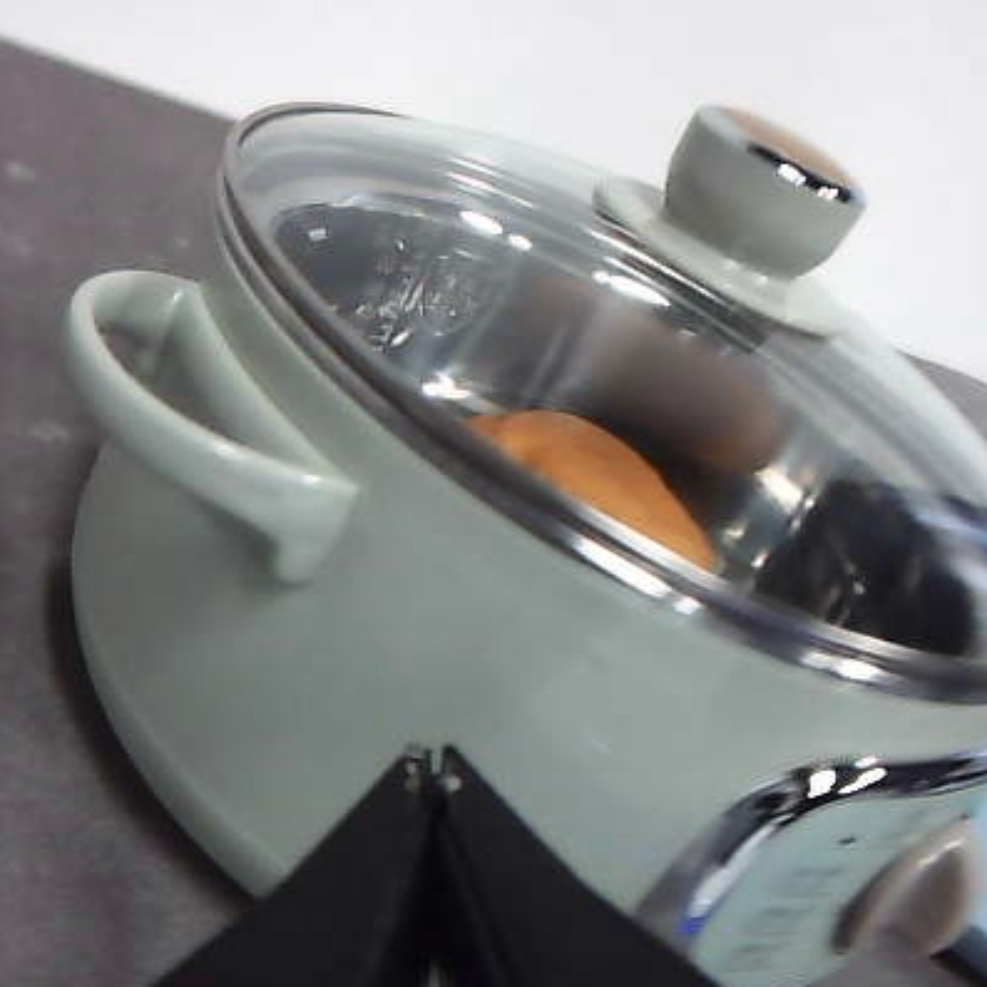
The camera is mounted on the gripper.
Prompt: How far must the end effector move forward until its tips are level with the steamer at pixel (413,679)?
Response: Approximately 8.0 cm

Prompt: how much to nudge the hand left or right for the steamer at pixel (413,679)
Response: 0.3 cm left

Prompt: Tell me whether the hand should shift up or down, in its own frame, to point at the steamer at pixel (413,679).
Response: Down

